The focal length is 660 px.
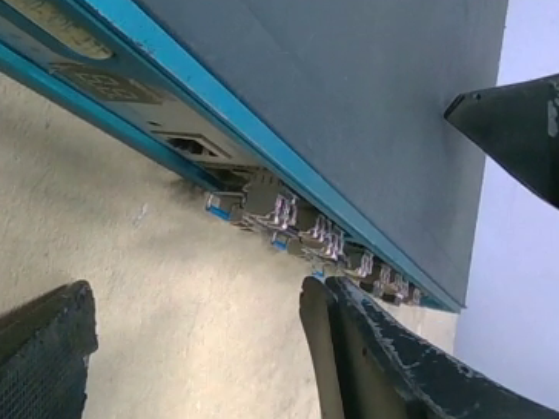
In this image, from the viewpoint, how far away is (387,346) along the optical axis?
108 millimetres

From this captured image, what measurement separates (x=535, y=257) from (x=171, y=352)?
0.61 m

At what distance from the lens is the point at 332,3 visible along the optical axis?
153 millimetres

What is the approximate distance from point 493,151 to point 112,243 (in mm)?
192

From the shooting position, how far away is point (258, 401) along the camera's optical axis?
0.25 m

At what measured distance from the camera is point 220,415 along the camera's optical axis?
0.730ft

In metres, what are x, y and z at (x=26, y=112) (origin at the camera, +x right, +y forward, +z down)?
(-0.050, 0.128, -0.019)

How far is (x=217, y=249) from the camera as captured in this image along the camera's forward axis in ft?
0.68

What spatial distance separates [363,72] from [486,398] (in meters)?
0.11

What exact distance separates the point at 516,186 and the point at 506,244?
0.07m

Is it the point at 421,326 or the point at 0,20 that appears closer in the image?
the point at 0,20

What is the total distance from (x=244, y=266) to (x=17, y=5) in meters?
0.15

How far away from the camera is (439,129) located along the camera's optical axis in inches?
11.19

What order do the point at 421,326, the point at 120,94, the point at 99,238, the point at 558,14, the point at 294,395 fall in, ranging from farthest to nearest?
the point at 558,14, the point at 421,326, the point at 294,395, the point at 99,238, the point at 120,94

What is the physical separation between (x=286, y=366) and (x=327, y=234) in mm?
97

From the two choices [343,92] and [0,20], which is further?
[343,92]

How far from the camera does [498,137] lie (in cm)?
29.0

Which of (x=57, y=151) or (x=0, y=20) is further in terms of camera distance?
(x=57, y=151)

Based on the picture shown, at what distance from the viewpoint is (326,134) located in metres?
0.16

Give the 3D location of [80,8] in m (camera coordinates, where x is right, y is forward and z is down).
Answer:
(-0.025, 0.081, -0.025)

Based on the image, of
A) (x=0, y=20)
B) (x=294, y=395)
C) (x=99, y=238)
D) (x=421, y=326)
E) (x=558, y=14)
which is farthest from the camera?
(x=558, y=14)

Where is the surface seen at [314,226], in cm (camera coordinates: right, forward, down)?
(0.9, 18.5, 0.4)

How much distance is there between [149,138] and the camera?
0.16 metres
